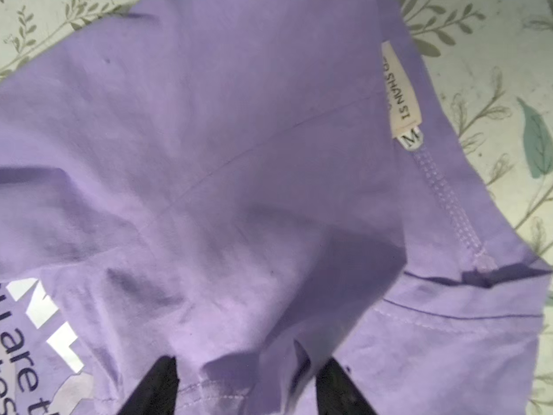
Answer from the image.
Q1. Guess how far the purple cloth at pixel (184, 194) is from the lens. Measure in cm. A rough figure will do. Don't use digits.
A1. fifteen centimetres

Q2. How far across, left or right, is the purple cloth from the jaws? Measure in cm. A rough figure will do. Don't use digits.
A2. left: three centimetres

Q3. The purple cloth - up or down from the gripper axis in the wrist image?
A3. up

